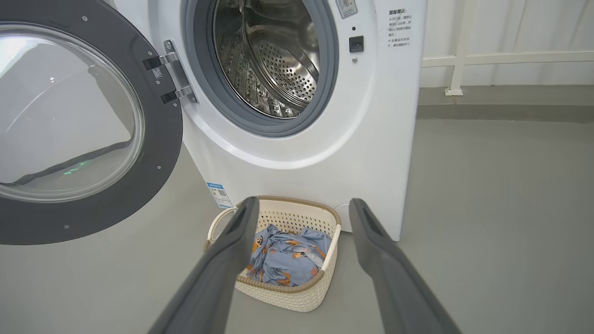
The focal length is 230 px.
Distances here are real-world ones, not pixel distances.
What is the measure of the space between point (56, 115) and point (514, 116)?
137.4cm

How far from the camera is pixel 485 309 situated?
40.2 cm

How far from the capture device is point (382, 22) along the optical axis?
0.295 meters

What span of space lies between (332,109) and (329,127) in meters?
0.037

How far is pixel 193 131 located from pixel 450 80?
106.9 cm

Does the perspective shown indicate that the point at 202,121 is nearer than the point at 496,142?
Yes

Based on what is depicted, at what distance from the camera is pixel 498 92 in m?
0.945

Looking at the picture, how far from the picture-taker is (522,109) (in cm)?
84.9

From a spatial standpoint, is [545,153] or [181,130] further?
[545,153]

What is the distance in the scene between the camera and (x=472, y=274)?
456mm

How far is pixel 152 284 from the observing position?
58.7 centimetres

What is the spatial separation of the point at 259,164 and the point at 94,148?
32.1 cm

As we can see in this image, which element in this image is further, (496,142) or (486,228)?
(496,142)

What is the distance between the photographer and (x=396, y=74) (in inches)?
12.75

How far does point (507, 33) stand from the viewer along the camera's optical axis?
2.707ft

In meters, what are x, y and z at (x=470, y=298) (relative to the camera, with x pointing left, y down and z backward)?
(-0.333, 0.251, -0.422)

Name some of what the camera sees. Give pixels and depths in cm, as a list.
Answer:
- basket (287, 292): 37.3 cm

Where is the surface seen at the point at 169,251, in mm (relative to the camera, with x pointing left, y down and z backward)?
(371, 248, -669)
